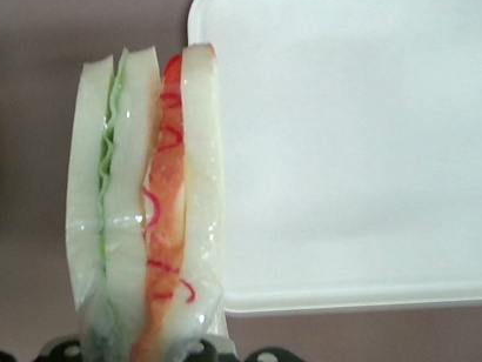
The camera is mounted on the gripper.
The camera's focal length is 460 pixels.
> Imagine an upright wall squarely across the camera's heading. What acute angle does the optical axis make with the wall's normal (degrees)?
approximately 65 degrees
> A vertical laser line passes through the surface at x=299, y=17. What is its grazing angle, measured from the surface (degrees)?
approximately 89 degrees
